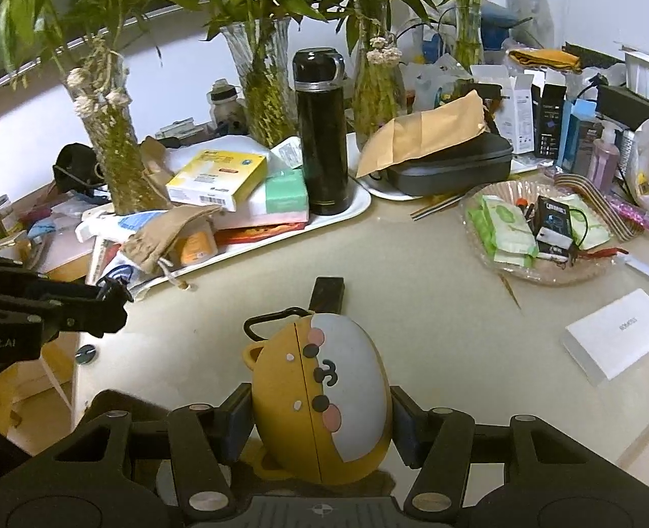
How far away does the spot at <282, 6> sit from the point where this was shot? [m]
0.462
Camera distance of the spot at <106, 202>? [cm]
71.6
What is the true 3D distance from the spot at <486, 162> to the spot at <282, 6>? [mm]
380
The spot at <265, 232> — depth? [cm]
52.9
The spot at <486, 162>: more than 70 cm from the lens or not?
No.
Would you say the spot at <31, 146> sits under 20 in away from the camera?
No.
